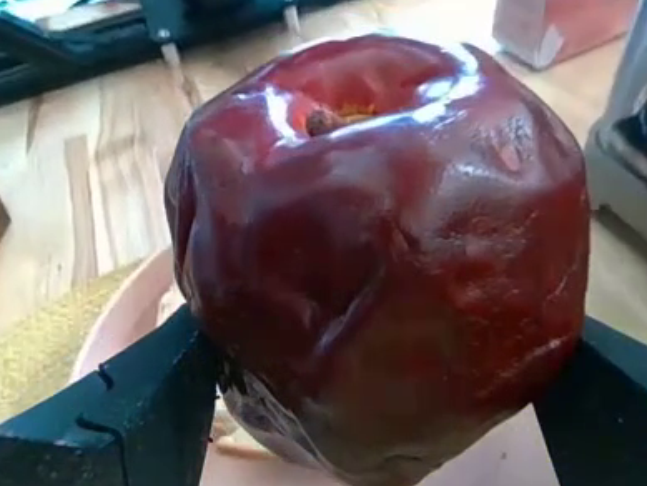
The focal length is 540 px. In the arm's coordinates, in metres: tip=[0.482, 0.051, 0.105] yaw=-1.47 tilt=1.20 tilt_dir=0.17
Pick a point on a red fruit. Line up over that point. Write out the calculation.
Red fruit: pixel (378, 187)
Going straight down, the gripper lands at: (368, 323)
Gap right in the picture ≈ 0.005 m
Gap up in the picture ≈ -0.019 m (measured parallel to the ground, though from here the point appears above the landing spot)
Picture right, in the arm's axes = (cos(yaw), sin(yaw)) = (cos(-1.47), sin(-1.47)) = (0.101, -0.995)
Picture up, in the arm's axes = (-sin(yaw), cos(yaw)) = (0.995, 0.101)
Move = gap right × picture right + gap up × picture up = 0.005 × (0.101, -0.995) + (-0.019) × (0.995, 0.101) = (-0.018, -0.007) m
Target = tip + move = (0.482, 0.051) + (-0.018, -0.007) = (0.464, 0.044) m
Length of the move = √((-0.018)² + (-0.007)²) = 0.019 m
Lined up before moving (within 0.02 m)? 0.019 < 0.02, so yes
